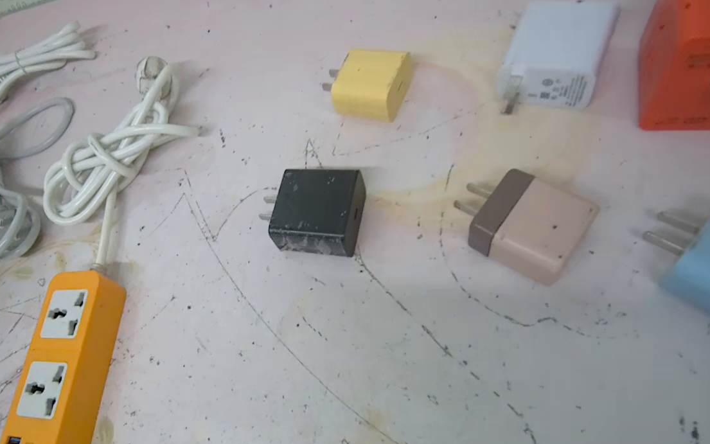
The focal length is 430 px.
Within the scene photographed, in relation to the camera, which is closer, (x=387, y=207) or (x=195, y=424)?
(x=195, y=424)

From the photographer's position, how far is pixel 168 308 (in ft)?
0.954

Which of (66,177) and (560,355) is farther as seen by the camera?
(66,177)

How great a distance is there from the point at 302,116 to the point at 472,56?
124 millimetres

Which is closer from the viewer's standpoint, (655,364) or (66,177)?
(655,364)

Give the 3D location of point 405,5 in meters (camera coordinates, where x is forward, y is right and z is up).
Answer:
(0.379, 0.034, 0.159)

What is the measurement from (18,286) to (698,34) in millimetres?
474

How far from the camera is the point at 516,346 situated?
9.55 inches

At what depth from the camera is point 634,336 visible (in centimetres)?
23.8

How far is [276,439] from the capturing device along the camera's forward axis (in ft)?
0.775

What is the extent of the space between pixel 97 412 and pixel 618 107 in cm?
37.3

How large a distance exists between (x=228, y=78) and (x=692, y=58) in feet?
1.003

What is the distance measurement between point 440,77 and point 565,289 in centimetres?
16.0

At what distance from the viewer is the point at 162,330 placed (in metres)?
0.282

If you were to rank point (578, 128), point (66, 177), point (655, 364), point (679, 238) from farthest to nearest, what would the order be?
1. point (66, 177)
2. point (578, 128)
3. point (679, 238)
4. point (655, 364)

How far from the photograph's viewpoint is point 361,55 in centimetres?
32.3

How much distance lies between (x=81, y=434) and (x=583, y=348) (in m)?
0.295

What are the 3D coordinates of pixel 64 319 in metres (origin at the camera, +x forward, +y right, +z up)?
(0.265, -0.205, -0.063)

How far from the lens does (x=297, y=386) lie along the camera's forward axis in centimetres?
24.9

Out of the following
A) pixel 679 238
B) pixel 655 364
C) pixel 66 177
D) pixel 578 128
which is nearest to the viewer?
pixel 655 364

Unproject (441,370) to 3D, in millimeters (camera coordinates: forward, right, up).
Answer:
(242, 43, -75)

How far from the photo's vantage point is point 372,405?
23.8 cm

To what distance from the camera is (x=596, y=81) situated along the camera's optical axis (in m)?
0.291
